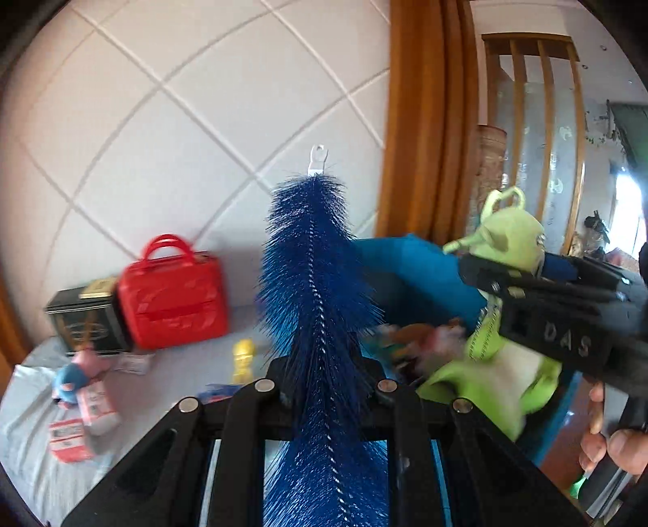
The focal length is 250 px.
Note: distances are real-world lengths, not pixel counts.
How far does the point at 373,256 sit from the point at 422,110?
577 millimetres

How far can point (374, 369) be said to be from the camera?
9.4 centimetres

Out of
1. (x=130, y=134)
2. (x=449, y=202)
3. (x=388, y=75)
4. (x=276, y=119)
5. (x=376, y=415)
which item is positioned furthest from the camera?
(x=449, y=202)

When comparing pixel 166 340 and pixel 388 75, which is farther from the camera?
pixel 388 75

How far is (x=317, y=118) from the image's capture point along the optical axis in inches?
26.62

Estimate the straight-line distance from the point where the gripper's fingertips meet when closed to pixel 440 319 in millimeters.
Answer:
526

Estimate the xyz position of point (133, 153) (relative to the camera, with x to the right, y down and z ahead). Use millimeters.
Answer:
(-517, -327, 469)

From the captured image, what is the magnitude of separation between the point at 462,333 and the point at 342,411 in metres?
0.485

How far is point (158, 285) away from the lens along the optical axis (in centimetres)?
49.7

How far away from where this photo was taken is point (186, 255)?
1.787 feet

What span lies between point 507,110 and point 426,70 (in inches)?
33.75

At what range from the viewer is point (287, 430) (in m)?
0.067

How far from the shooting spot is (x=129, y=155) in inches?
18.31

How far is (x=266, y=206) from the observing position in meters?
0.726

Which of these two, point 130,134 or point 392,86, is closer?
point 130,134

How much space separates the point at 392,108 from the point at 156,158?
74.3 centimetres

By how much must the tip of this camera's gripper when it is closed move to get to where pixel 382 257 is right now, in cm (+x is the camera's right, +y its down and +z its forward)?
(15.7, -7.9, 52.5)

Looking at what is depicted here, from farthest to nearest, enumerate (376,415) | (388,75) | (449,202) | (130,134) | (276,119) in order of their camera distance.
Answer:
1. (449,202)
2. (388,75)
3. (276,119)
4. (130,134)
5. (376,415)

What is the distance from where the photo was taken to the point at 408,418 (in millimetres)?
62

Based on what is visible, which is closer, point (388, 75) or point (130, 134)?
point (130, 134)

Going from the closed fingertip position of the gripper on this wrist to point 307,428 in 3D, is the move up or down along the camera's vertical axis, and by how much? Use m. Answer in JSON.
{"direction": "down", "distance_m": 0.019}

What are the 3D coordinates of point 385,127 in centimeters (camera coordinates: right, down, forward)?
(22.7, -54.0, 79.1)

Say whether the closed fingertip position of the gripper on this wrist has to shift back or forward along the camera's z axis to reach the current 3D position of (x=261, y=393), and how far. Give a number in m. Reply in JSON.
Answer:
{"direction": "back", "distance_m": 0.056}

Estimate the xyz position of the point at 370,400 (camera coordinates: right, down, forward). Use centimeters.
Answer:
(1.7, 4.5, 8.0)

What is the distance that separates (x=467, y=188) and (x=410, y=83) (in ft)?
1.721

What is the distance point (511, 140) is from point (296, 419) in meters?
1.666

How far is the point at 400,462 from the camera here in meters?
0.047
